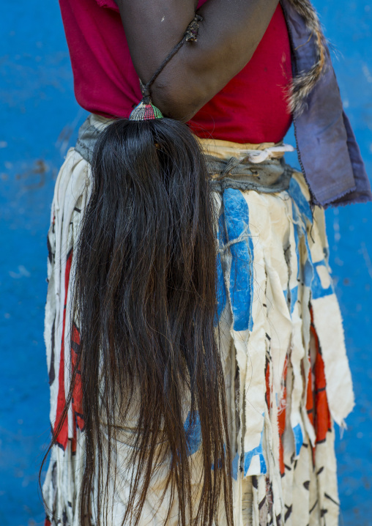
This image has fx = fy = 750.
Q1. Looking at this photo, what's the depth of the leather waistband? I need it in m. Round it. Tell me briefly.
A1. Looking through the camera, the leather waistband is about 1.06 m away.

